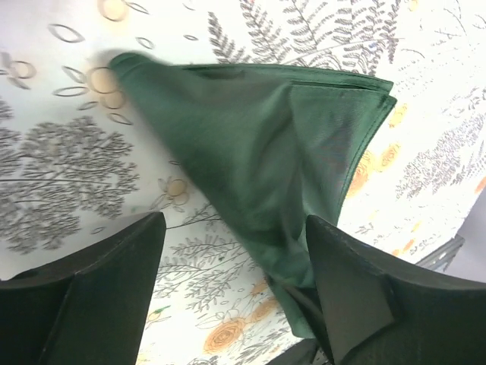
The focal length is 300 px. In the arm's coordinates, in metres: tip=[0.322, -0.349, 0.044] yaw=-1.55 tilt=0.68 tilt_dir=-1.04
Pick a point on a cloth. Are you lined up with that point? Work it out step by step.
Cloth: pixel (270, 140)
Where the gripper would land, going straight down: (214, 202)
Error right in the picture: about 0.034 m
Error up in the picture: about 0.030 m
Picture right, in the arm's axes = (cos(yaw), sin(yaw)) = (cos(-1.55), sin(-1.55)) = (0.021, -1.000)
Picture up, in the arm's axes = (-sin(yaw), cos(yaw)) = (1.000, 0.021)
Move = error right * picture right + error up * picture up = 0.034 * (0.021, -1.000) + 0.030 * (1.000, 0.021) = (0.031, -0.033) m
Target = tip + move = (0.322, -0.349) + (0.031, -0.033) = (0.353, -0.382) m
Distance to move = sqrt(0.031^2 + (-0.033)^2) = 0.045 m
Lined up (within 0.02 m)? 0.045 >= 0.02, so no
